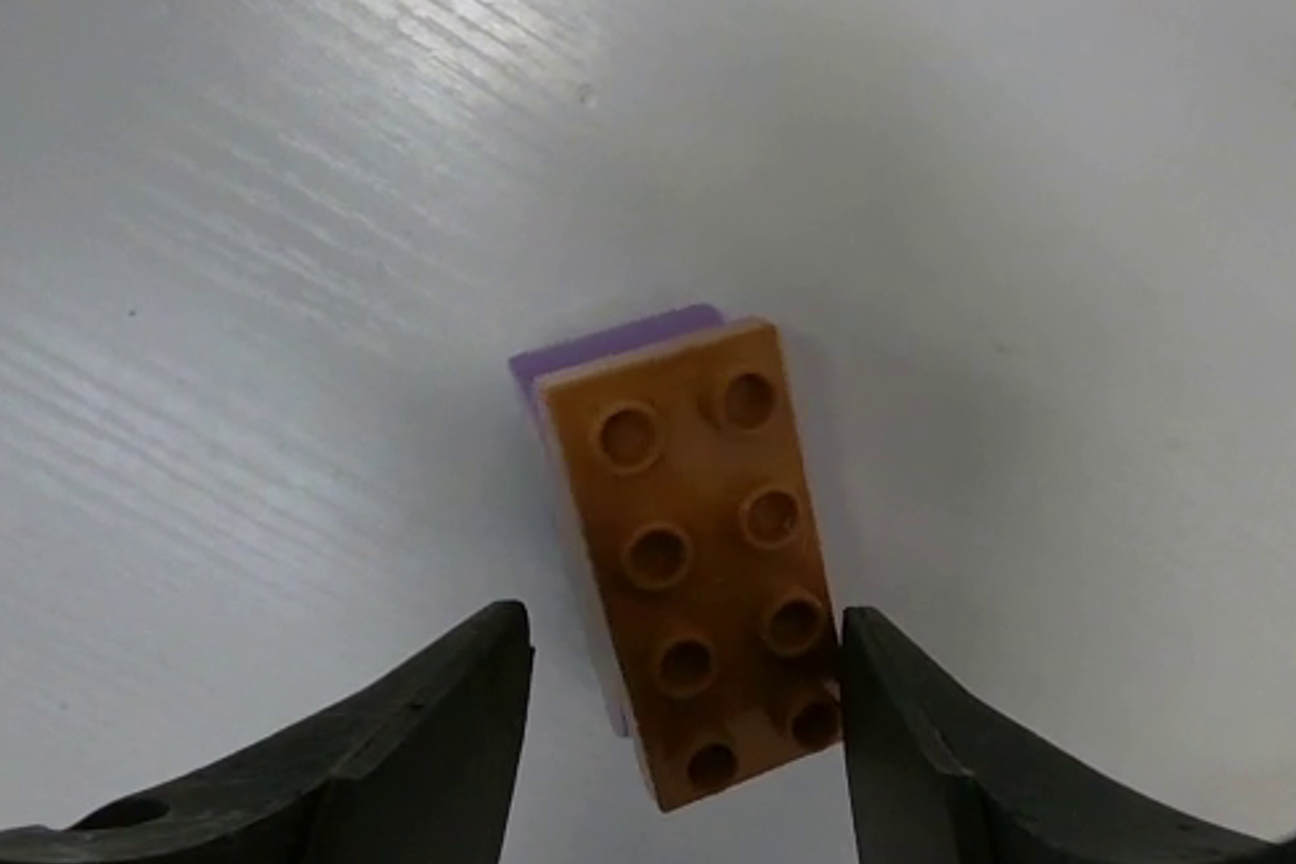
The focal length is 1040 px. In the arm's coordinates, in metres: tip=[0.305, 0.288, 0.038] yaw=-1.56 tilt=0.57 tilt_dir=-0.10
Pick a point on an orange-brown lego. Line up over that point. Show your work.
Orange-brown lego: at (677, 435)
Where the gripper would land: (679, 629)
Offset right in the picture: about -0.001 m
Offset up in the picture: about 0.030 m
Picture right, in the arm's axes = (cos(yaw), sin(yaw)) = (cos(-1.56), sin(-1.56)) = (0.011, -1.000)
Picture up, in the arm's axes = (-sin(yaw), cos(yaw)) = (1.000, 0.011)
Move = offset right * picture right + offset up * picture up = -0.001 * (0.011, -1.000) + 0.030 * (1.000, 0.011) = (0.030, 0.001) m
New position = tip + move = (0.305, 0.288) + (0.030, 0.001) = (0.335, 0.289) m
Length of the move = sqrt(0.030^2 + 0.001^2) = 0.030 m
Lined up before moving (within 0.02 m)? 0.030 >= 0.02, so no
